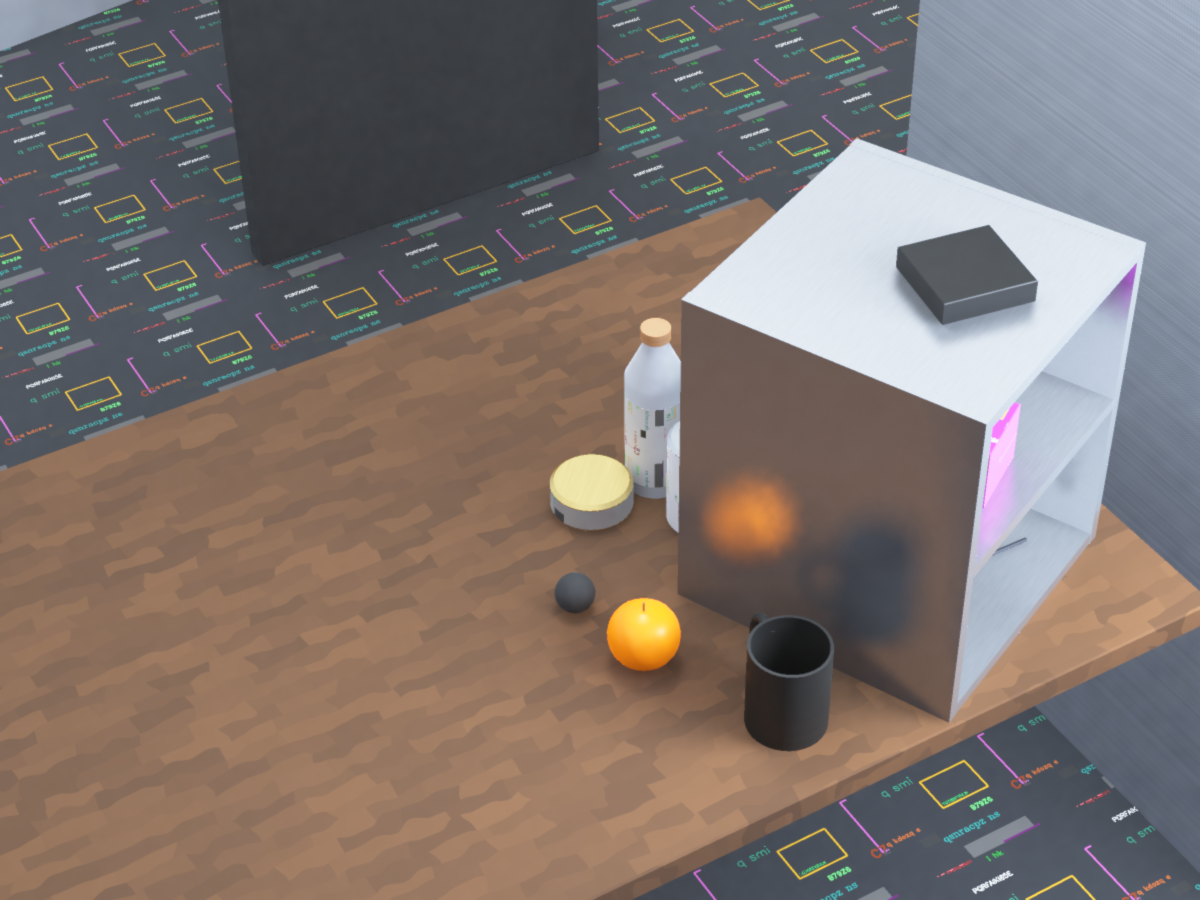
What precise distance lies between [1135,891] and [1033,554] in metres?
0.746

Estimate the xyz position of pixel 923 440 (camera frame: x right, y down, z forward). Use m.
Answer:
(0.275, -0.008, 2.022)

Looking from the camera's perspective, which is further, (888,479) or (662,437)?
(662,437)

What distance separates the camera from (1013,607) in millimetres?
2302

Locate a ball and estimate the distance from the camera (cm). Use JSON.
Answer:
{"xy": [574, 592], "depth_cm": 229.5}

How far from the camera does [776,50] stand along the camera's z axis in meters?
4.383

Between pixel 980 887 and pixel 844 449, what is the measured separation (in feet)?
3.377

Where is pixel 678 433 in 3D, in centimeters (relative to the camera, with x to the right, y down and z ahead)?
(7.8, -1.6, 235.4)

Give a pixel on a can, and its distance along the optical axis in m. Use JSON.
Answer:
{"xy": [591, 492], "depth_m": 2.402}

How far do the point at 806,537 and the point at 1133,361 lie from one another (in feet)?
2.229

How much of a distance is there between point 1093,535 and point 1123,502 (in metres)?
0.434

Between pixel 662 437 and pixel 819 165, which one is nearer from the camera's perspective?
pixel 662 437

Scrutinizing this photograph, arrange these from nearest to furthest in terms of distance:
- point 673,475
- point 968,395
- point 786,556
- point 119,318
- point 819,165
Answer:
point 968,395 → point 786,556 → point 673,475 → point 119,318 → point 819,165

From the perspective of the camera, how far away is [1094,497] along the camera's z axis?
7.704 feet

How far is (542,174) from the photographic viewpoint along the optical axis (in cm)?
409.1

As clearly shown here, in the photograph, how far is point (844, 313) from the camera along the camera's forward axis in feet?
6.834

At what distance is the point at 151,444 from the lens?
8.264ft

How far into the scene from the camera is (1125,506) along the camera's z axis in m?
2.803

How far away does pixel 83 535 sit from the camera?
2414mm
